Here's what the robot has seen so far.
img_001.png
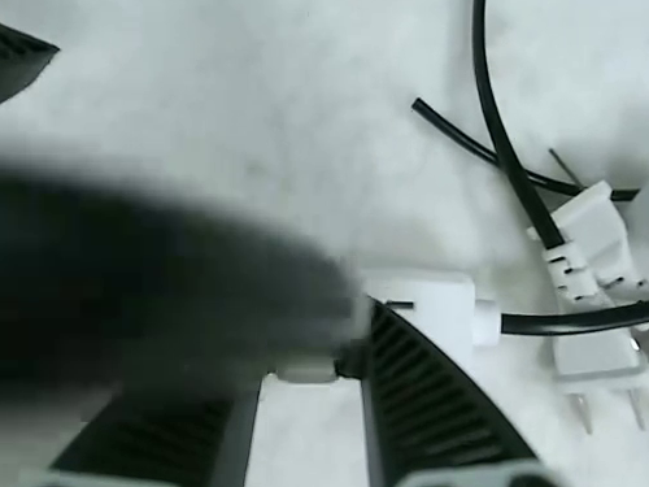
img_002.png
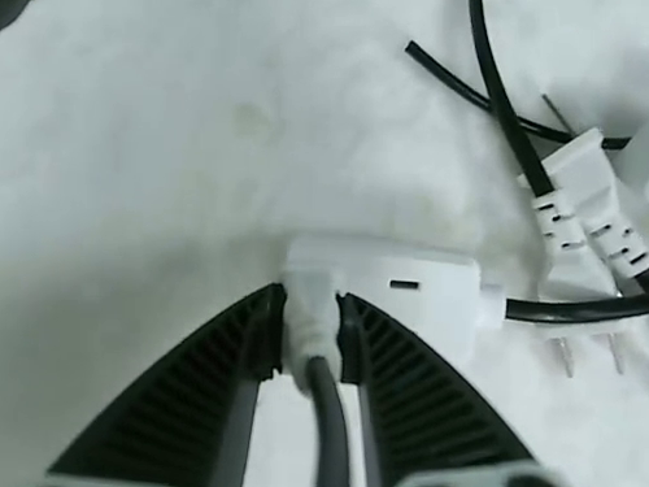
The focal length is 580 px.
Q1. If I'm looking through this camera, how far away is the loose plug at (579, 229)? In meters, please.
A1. 0.145 m.

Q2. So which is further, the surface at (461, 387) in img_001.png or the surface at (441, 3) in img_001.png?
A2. The surface at (441, 3) in img_001.png.

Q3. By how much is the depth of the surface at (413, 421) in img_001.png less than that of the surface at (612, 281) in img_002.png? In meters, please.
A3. 0.053 m.

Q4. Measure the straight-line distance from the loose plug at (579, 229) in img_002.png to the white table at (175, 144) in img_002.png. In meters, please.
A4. 0.106 m.

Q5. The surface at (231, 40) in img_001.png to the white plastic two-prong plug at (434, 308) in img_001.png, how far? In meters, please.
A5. 0.080 m.

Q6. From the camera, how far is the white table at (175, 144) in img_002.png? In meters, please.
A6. 0.156 m.

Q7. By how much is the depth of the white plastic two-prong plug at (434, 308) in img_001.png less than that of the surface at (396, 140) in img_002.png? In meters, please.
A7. 0.022 m.

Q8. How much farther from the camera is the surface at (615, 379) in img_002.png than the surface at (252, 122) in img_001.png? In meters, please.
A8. 0.022 m.

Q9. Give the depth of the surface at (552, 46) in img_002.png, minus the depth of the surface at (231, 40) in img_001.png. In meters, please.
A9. 0.021 m.

